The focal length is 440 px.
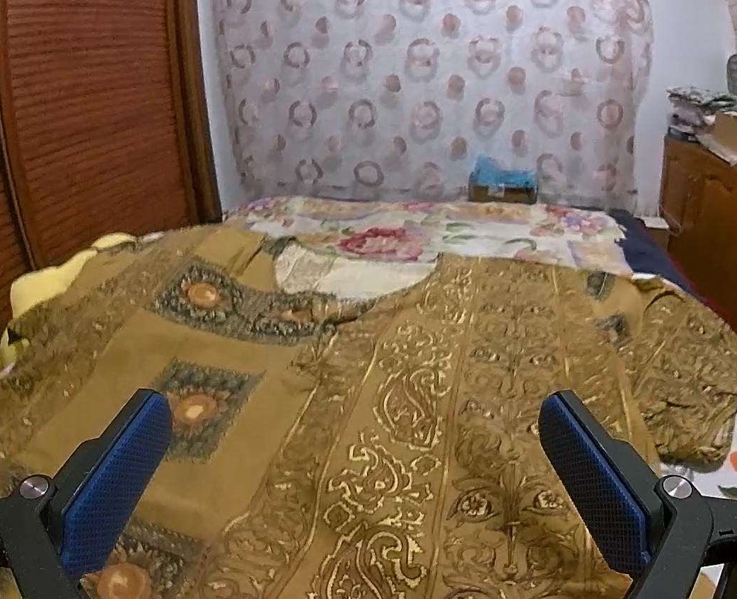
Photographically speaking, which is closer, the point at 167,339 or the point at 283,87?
the point at 167,339

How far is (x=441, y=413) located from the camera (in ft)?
0.798

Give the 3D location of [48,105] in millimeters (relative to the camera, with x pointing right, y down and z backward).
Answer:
(-703, -408, -738)

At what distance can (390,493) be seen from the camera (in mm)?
198

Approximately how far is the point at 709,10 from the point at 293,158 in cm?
237.2

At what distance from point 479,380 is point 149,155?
1200 mm

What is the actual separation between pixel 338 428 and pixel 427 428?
0.162ft

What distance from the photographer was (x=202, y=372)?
294 mm

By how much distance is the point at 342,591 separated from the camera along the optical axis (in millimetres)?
153

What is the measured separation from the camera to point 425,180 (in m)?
2.126

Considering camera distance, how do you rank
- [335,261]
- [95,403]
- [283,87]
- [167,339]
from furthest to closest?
[283,87] > [335,261] > [167,339] > [95,403]

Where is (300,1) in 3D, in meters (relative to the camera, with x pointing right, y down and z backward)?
(-0.332, -1.462, -1.867)

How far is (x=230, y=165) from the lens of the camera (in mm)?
2364

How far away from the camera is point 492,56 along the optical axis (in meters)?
1.804

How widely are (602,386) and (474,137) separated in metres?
1.953

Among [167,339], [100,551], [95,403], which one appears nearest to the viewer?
[100,551]

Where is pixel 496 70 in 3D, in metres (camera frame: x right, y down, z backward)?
(0.595, -1.041, -1.830)

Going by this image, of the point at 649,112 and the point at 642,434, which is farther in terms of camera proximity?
the point at 649,112

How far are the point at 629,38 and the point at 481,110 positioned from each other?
84.7cm

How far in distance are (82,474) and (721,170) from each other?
1.969m

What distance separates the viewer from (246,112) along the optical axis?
220.7 centimetres

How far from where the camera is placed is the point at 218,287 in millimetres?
374

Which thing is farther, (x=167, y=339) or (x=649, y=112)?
(x=649, y=112)
